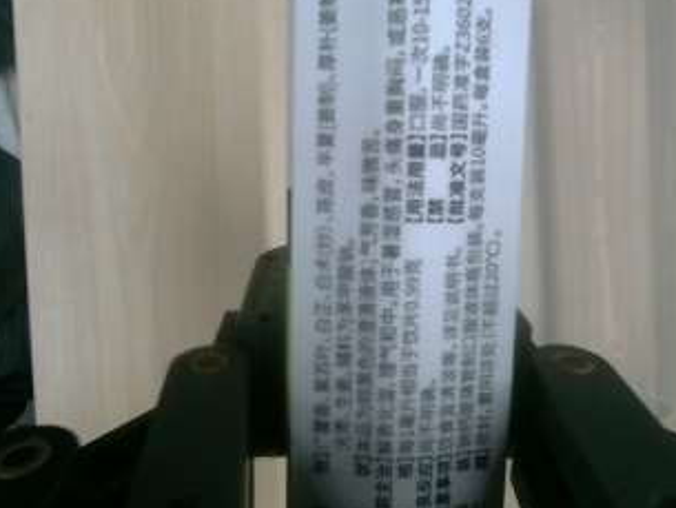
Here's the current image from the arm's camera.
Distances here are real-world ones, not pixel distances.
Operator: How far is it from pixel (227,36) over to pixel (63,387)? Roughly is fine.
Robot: about 23 cm
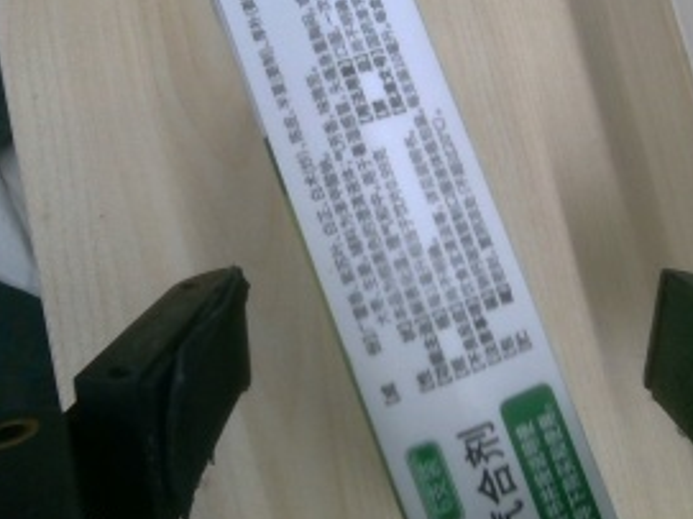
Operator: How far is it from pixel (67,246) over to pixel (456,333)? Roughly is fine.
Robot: about 14 cm
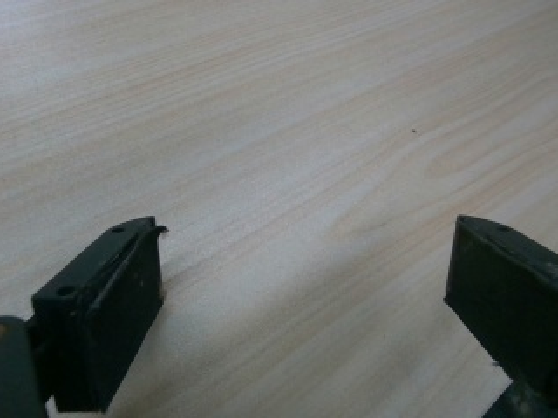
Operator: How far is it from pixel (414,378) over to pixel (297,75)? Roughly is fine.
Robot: about 12 cm
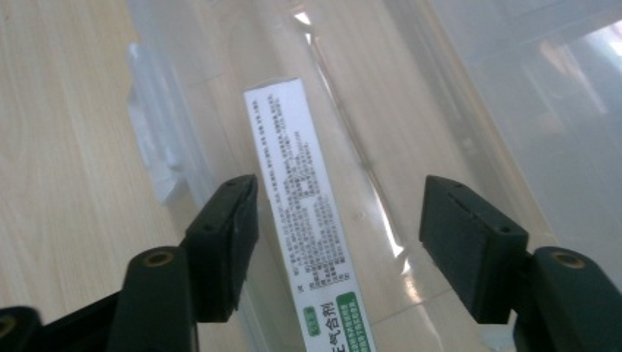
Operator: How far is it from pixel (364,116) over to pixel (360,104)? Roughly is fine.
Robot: about 1 cm
